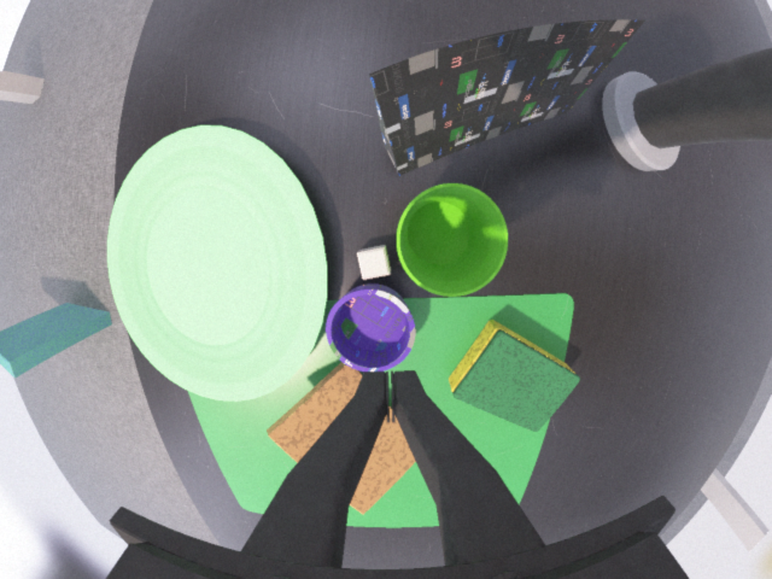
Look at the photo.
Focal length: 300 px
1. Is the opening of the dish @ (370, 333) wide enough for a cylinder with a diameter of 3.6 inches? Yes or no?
no
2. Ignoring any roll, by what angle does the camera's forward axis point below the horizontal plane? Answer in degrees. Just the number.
75
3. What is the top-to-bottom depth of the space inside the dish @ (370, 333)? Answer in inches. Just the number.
0.9
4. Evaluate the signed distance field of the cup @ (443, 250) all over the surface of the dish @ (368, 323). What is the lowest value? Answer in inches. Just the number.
0.9
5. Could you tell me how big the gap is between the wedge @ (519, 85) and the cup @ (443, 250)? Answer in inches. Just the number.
1.0
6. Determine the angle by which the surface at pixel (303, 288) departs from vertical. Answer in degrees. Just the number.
74
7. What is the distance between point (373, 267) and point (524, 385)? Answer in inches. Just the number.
5.7
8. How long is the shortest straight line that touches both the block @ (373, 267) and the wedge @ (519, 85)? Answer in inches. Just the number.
1.9
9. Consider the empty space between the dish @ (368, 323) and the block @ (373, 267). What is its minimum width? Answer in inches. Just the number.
0.2
